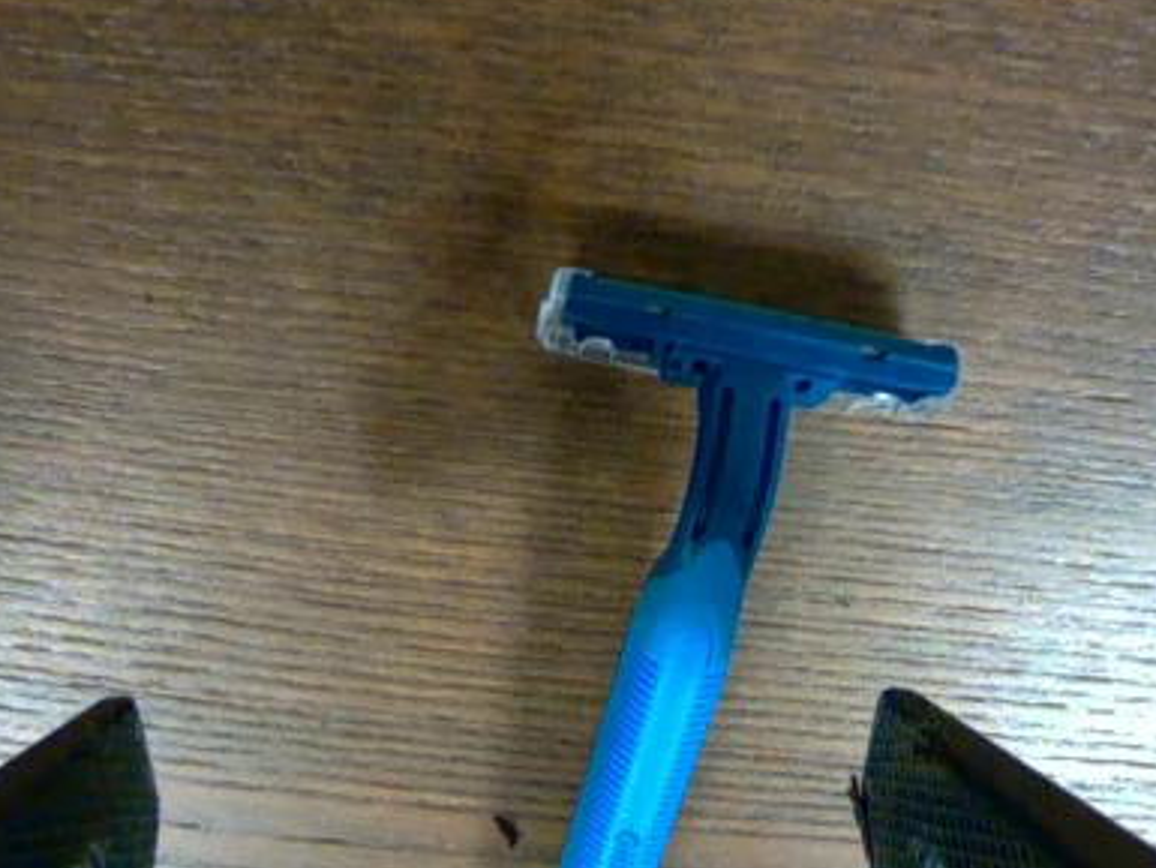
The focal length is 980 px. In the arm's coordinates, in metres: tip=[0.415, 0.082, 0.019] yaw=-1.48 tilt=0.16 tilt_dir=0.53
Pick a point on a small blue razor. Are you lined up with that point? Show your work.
Small blue razor: at (770, 364)
Going straight down, the gripper lands at: (525, 598)
Gap right in the image ≈ 0.025 m
Gap up in the image ≈ 0.035 m
Image right, in the arm's axes = (cos(yaw), sin(yaw)) = (cos(-1.48), sin(-1.48)) = (0.091, -0.996)
Image up, in the arm's axes = (-sin(yaw), cos(yaw)) = (0.996, 0.091)
Move = gap right × image right + gap up × image up = 0.025 × (0.091, -0.996) + 0.035 × (0.996, 0.091) = (0.037, -0.022) m
Target = tip + move = (0.415, 0.082) + (0.037, -0.022) = (0.452, 0.060) m
Length of the move = √(0.037² + (-0.022)²) = 0.043 m
Lined up (within 0.02 m)? 0.043 ≥ 0.02, so no
